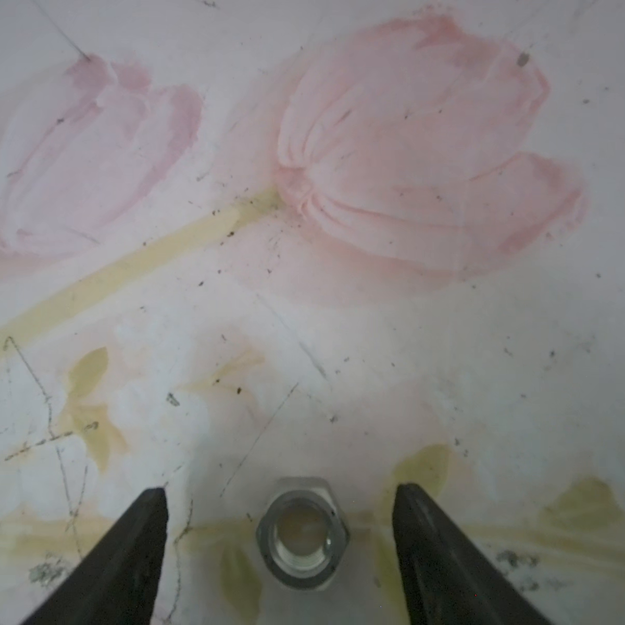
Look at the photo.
How far do I need to slide sideways to line up with the silver nut, in centimeters? Right: 0.6 cm
Tell me how far into the scene the silver nut sits, measured from the camera. Give it in centimeters. 9.7 cm
wrist camera vertical offset from the gripper's centerline to the silver nut
Give it in centimeters. Down: 0.8 cm
